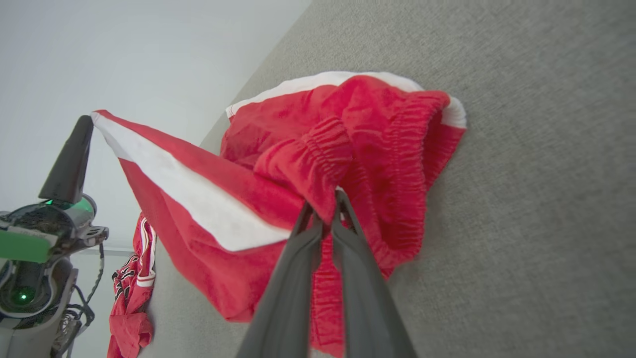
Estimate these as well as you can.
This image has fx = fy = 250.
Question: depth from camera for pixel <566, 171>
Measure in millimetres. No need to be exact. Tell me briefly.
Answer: Looks like 86 millimetres.

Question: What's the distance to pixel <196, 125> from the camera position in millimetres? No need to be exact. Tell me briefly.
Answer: Pixel <196, 125> sits about 574 millimetres away.

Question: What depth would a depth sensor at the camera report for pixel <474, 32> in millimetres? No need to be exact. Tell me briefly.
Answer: Pixel <474, 32> sits about 120 millimetres away.

